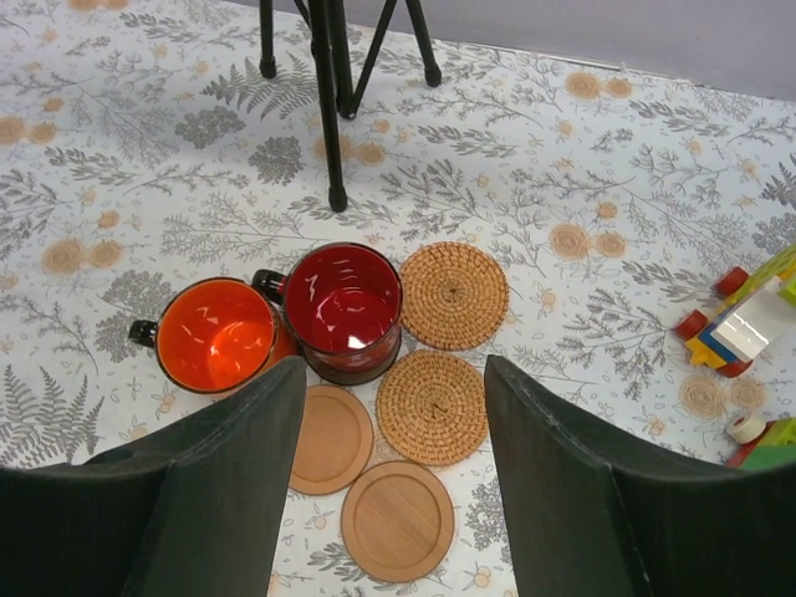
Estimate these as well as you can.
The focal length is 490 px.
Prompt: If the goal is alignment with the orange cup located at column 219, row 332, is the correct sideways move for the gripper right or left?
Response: Left.

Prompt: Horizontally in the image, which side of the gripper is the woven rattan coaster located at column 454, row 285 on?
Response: Right.

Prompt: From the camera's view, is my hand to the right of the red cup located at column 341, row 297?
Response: Yes.

